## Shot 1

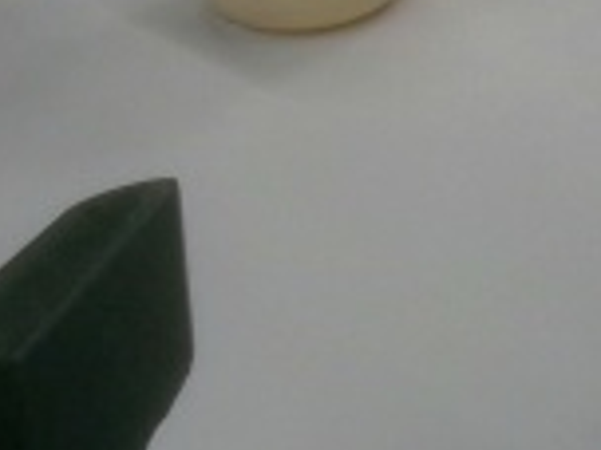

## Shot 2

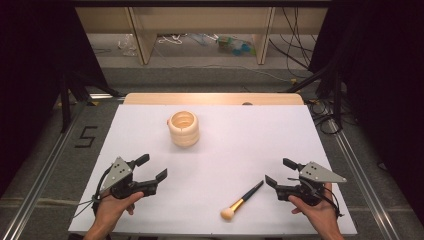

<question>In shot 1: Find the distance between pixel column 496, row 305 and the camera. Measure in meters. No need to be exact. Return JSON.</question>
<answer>{"result_m": 0.25}</answer>
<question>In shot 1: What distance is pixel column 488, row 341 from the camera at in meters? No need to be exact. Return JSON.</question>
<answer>{"result_m": 0.24}</answer>
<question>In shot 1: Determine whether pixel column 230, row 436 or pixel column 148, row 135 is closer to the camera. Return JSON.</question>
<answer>{"result": "pixel column 230, row 436"}</answer>
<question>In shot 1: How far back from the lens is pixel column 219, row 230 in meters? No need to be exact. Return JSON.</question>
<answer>{"result_m": 0.30}</answer>
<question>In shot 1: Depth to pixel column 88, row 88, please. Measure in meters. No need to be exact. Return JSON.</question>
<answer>{"result_m": 0.38}</answer>
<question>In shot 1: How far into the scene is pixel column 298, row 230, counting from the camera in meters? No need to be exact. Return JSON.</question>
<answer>{"result_m": 0.29}</answer>
